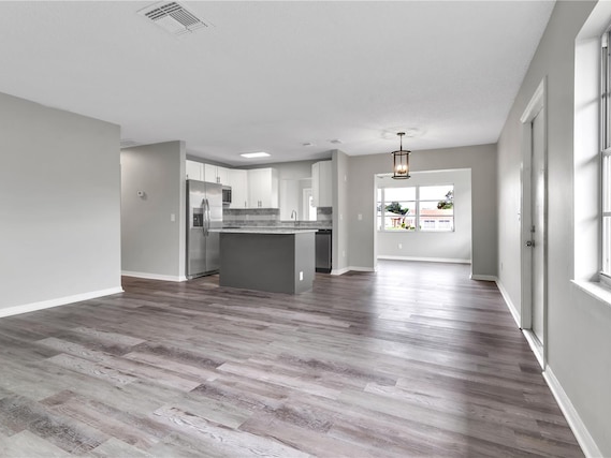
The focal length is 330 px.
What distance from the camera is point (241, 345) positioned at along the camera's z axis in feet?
9.18

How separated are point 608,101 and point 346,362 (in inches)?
86.8

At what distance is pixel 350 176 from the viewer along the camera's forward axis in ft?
23.5

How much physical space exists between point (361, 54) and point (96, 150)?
12.9ft

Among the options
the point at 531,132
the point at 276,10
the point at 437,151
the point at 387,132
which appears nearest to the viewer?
the point at 276,10

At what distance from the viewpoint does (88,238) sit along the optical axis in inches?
181

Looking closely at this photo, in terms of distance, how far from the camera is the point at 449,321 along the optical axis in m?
3.42

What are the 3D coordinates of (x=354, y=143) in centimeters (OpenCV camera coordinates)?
(91, -156, 593)

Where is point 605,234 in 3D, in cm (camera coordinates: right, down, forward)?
(149, 3, 157)

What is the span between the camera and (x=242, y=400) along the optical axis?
194cm

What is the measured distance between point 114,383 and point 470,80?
3994 millimetres

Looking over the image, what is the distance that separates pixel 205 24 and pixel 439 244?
7802 mm

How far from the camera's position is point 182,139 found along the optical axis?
586cm

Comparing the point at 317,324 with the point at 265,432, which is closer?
the point at 265,432

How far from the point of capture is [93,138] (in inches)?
183

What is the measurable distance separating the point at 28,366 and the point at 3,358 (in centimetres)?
32

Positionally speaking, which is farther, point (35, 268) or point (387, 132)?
point (387, 132)

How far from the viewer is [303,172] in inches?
303

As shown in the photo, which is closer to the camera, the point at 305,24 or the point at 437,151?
the point at 305,24

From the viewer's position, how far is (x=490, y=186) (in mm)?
5873

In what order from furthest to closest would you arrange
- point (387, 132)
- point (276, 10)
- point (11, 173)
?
point (387, 132) → point (11, 173) → point (276, 10)

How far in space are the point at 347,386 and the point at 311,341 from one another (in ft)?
2.74

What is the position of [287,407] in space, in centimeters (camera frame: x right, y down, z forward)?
(-10, 102, 187)
